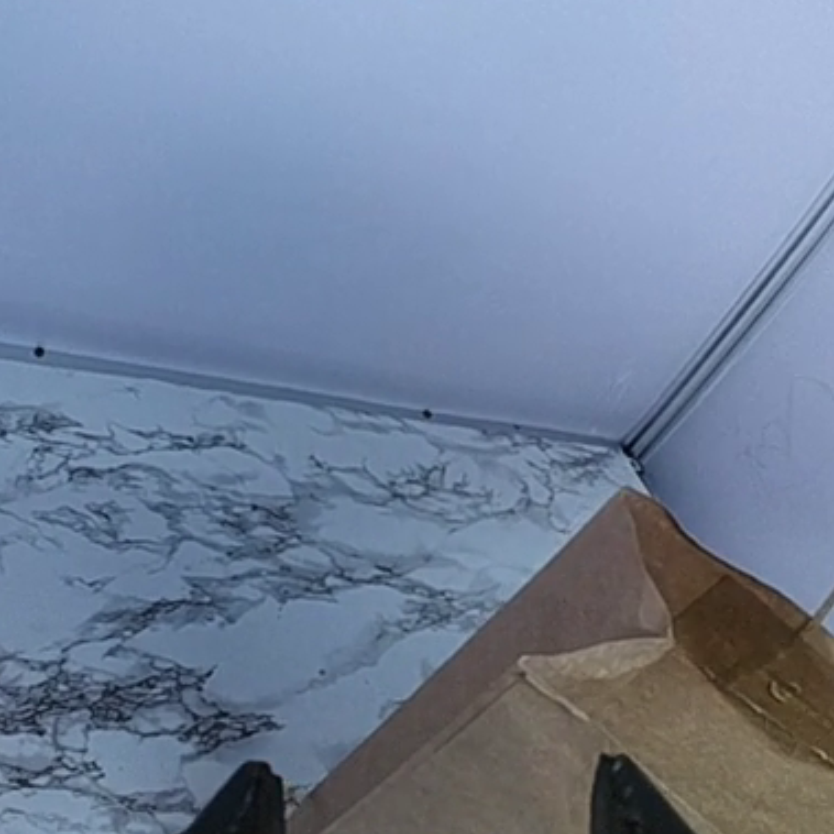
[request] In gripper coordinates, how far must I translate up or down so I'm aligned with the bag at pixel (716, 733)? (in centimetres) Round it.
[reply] down 14
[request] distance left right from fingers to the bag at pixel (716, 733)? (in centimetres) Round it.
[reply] right 11
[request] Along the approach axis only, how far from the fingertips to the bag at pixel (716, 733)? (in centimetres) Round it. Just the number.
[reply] 12
